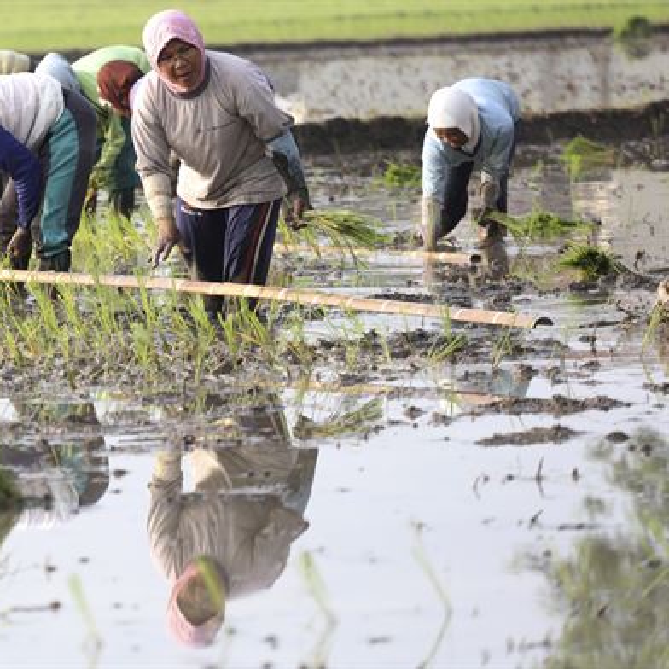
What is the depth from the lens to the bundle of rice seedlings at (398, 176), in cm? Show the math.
Opposite edges: (381, 173), (420, 178)
Physical size parallel to the image plane ≈ 24.0 cm
Size in the image = sqrt((420 - 381)^2 + (178 - 173)^2) = 39 px
Focal length ≈ 4250 px
Distance from the camera = focal length * physical size / size in the image = 4250 * 24.0 / 39 = 2615.4 cm
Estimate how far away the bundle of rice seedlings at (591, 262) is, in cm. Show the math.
Opposite edges: (563, 248), (617, 275)
Physical size parallel to the image plane ≈ 24.2 cm
Size in the image = sqrt((617 - 563)^2 + (275 - 248)^2) = 60 px
Distance from the camera = focal length * physical size / size in the image = 4250 * 24.2 / 60 = 1714.2 cm
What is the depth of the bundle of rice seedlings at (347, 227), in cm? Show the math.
Opposite edges: (301, 225), (386, 236)
Physical size parallel to the image plane ≈ 33.5 cm
Size in the image = sqrt((386 - 301)^2 + (236 - 225)^2) = 86 px
Distance from the camera = focal length * physical size / size in the image = 4250 * 33.5 / 86 = 1655.5 cm
